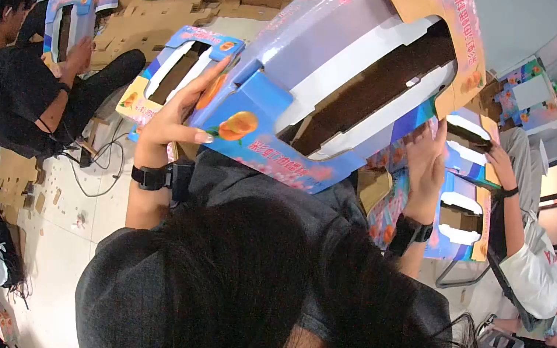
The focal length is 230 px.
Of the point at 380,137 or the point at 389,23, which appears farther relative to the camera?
the point at 380,137

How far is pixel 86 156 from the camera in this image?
80.1 centimetres

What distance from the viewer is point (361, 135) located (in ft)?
1.012

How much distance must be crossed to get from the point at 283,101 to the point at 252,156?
0.099 m

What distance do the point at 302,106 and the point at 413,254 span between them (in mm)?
322

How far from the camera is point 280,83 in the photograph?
8.80 inches

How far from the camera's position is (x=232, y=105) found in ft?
0.779

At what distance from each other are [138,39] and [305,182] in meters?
1.299

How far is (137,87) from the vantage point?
1.775ft

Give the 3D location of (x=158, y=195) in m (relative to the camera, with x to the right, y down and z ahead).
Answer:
(-0.185, 0.032, 0.311)

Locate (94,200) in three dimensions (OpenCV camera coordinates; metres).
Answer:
(-0.858, 0.116, 0.791)

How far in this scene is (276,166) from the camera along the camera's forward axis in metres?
0.338

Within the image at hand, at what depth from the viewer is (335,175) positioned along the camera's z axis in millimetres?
372

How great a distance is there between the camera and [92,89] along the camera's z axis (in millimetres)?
817

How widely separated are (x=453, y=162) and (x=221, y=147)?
63.9cm

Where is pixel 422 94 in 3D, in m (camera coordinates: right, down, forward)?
(0.200, -0.112, 0.252)

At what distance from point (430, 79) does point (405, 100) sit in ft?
0.161

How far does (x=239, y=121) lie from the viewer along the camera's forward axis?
0.256 m

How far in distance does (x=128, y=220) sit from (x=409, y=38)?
46.1cm
